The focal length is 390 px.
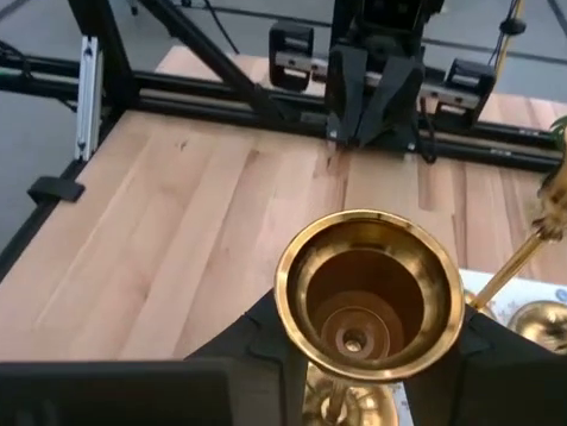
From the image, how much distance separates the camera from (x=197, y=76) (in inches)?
24.61

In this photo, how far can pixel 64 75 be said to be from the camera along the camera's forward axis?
2.017 feet

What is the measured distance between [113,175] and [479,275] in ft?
1.426

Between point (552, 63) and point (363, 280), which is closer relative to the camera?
point (363, 280)

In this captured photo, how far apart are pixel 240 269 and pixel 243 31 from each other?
2.204 metres

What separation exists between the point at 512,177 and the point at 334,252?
52.4 cm

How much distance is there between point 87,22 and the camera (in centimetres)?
48.7

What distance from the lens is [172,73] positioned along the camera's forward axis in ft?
2.070

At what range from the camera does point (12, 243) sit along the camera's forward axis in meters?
0.440

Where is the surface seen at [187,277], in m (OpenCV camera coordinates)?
(-0.100, 0.068, 0.412)

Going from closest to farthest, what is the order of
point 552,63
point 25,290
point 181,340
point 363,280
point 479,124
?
point 363,280
point 181,340
point 25,290
point 479,124
point 552,63

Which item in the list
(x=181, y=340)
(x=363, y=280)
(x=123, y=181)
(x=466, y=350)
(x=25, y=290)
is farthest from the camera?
(x=123, y=181)

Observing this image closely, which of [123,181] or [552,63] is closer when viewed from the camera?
[123,181]

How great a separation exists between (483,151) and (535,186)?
0.274ft

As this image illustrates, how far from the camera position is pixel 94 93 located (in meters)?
0.514

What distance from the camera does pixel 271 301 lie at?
0.261 ft

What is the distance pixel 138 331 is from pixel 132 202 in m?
0.163

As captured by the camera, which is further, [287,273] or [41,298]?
[41,298]

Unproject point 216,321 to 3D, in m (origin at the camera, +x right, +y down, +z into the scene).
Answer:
(-0.064, 0.106, 0.383)

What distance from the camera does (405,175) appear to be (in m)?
0.506

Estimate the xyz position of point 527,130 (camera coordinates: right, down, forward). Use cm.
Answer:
(35.6, -12.1, 53.3)

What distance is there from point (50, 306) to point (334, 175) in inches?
13.59

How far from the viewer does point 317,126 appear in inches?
21.18
